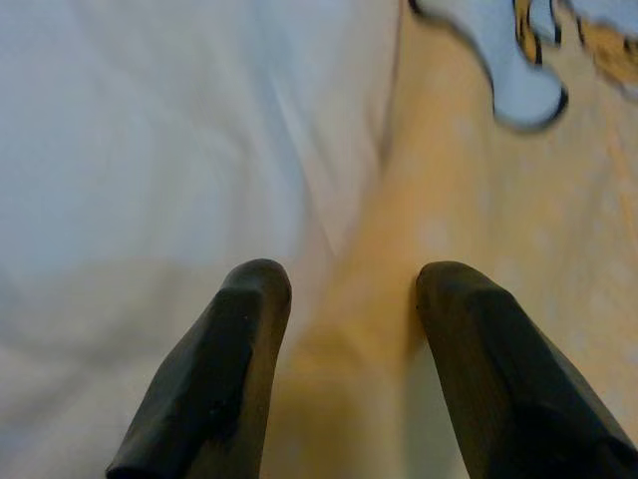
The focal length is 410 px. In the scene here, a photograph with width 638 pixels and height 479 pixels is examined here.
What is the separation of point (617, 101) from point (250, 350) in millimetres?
275

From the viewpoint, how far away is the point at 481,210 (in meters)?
0.132

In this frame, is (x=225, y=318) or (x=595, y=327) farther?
(x=595, y=327)

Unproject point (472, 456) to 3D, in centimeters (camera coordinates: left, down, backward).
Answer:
(-2.6, 3.8, -7.0)

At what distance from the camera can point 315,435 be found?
0.096 metres

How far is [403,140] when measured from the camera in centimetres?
14.4

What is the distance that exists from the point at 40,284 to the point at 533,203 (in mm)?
172

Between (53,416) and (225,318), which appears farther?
(53,416)

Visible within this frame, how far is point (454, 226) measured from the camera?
0.400ft

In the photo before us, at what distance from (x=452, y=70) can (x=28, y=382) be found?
0.576 ft

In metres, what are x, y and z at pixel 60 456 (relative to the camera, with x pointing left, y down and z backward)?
(0.066, 0.054, -0.101)

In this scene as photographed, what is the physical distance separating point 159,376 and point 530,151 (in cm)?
16.5

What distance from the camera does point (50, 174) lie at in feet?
0.380

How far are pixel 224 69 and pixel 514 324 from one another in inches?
5.31

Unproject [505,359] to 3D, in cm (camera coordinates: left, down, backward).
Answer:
(-2.9, 1.9, -6.2)

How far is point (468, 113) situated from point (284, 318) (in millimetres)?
109

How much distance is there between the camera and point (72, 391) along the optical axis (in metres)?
0.105

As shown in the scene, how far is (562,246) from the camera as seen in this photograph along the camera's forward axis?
0.157 meters

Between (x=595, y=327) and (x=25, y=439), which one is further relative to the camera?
(x=595, y=327)

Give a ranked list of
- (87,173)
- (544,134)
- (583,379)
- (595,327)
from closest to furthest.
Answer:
1. (583,379)
2. (87,173)
3. (595,327)
4. (544,134)

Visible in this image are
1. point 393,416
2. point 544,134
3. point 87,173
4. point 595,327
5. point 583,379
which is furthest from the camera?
point 544,134

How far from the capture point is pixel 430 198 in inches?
4.90

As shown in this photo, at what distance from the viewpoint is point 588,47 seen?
0.839 ft
